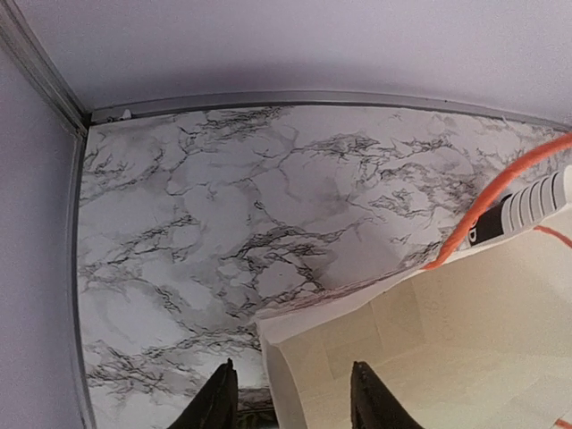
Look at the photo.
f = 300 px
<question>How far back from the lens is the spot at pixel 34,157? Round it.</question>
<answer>12 in.</answer>
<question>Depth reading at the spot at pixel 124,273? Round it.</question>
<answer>13 in.</answer>
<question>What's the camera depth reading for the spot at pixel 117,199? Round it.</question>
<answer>14 in.</answer>
